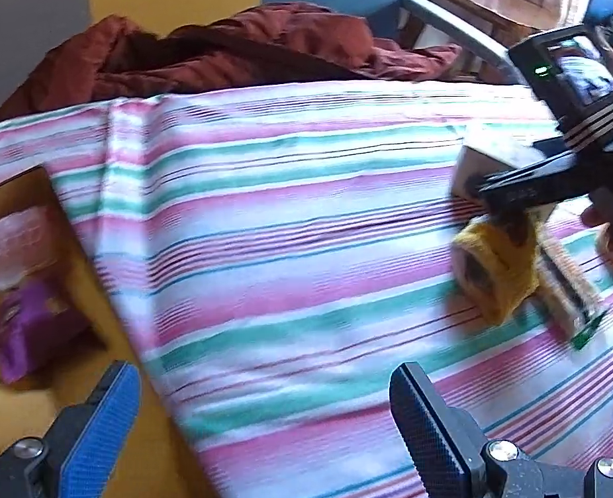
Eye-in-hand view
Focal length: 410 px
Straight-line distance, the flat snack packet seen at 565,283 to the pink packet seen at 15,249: 379 mm.
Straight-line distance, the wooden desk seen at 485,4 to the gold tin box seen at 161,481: 1183 mm.
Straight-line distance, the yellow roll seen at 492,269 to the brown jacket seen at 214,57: 426 mm.
